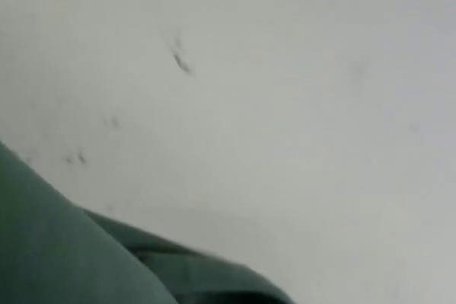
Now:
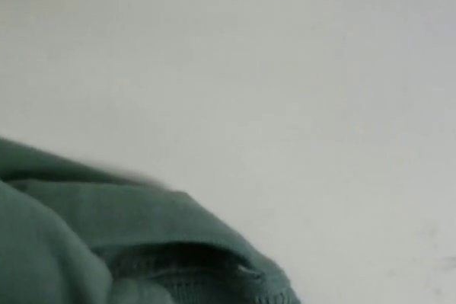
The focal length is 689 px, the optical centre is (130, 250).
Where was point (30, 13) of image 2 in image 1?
[156, 154]
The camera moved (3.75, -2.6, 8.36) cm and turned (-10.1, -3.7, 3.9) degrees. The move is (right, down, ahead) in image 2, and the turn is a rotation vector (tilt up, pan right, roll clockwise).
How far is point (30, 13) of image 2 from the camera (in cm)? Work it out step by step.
Same point in image 1: (156, 154)
Lens distortion: small
Corrected for the turn = (156, 154) rotated by (10.1, 3.7, -3.9) degrees = (192, 22)
Shift in x = 192 - 30 = 162 px
Pixels from centre = 192 - 130 = 62 px
Depth = (focal length * move right - pixels from centre * move ahead) / shift = (689 * 3.75 - 62 * 8.36) / 162 = (2583.75 - 518.32) / 162 = 2065.43 / 162 = 12.7 cm
